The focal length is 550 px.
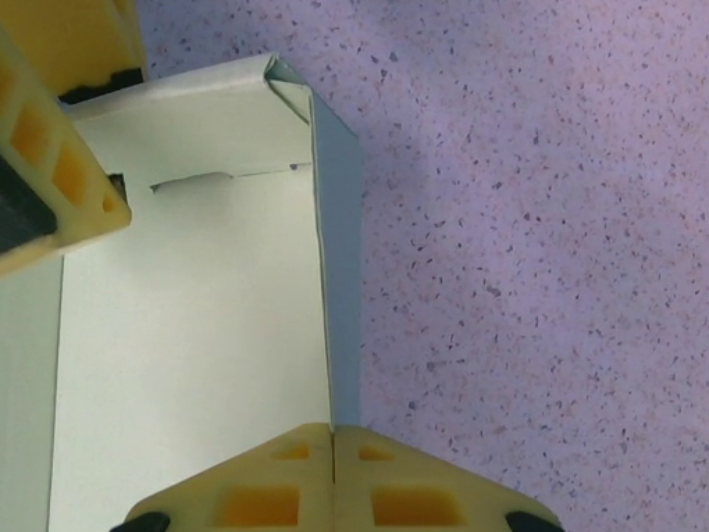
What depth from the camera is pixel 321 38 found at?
21.6 centimetres

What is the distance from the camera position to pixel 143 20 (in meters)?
0.19

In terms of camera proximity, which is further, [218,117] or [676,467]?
[676,467]

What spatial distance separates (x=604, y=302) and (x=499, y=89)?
111mm

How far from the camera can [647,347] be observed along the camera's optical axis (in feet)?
0.89

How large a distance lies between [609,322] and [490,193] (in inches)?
3.46

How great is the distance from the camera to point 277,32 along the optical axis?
209 mm

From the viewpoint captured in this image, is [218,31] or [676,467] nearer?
[218,31]

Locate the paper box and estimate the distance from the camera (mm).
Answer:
(186, 371), 154 mm

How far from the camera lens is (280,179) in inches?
6.00

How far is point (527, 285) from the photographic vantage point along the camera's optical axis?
0.810ft

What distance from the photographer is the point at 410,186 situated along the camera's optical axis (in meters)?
0.23

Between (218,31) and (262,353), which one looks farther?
(218,31)

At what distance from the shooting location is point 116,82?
0.433 feet

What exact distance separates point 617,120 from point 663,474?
17.4cm

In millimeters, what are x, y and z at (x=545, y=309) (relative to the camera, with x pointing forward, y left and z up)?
(250, -86, -19)

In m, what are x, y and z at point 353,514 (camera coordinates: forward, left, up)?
(0.065, 0.000, -0.029)

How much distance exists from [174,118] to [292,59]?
102mm
